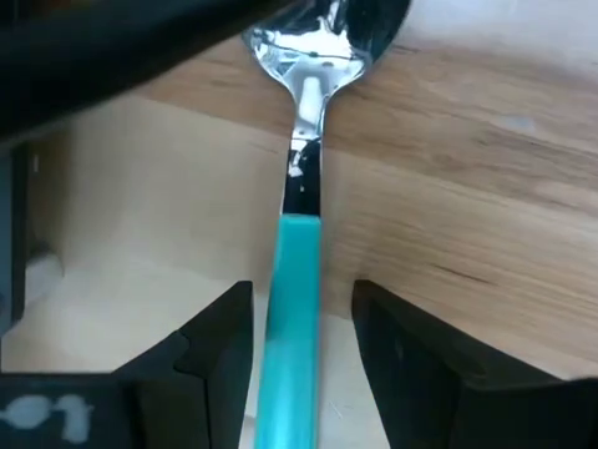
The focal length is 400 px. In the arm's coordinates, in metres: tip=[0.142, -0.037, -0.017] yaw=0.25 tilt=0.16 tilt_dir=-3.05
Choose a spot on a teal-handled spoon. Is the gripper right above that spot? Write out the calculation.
Teal-handled spoon: at (288, 287)
Where the gripper would land: (310, 297)
Offset right in the image ≈ -0.006 m
Offset up in the image ≈ 0.002 m
Image right, in the arm's axes = (cos(yaw), sin(yaw)) = (cos(0.25), sin(0.25)) = (0.969, 0.247)
Image up, in the arm's axes = (-sin(yaw), cos(yaw)) = (-0.247, 0.969)
Move = offset right · image right + offset up · image up = -0.006 · (0.969, 0.247) + 0.002 · (-0.247, 0.969) = (-0.006, 0.000) m
Target = tip + move = (0.142, -0.037) + (-0.006, 0.000) = (0.136, -0.037) m
Length of the move = √((-0.006)² + 0.000²) = 0.006 m
Lined up (within 0.02 m)? 0.006 < 0.02, so yes
